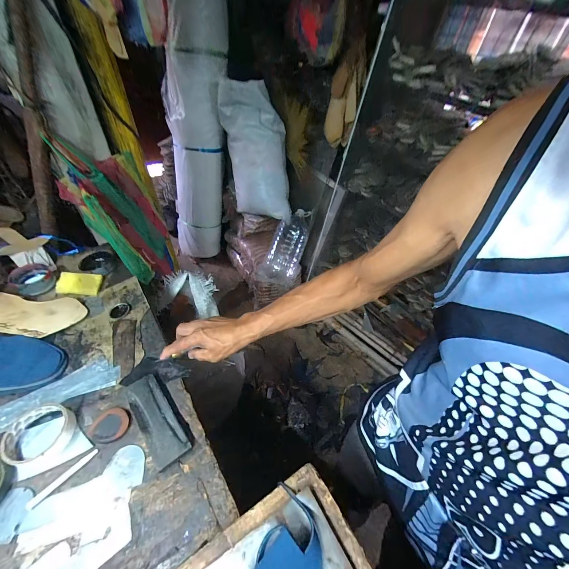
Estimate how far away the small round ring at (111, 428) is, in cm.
42.4
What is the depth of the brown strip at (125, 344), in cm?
54.6
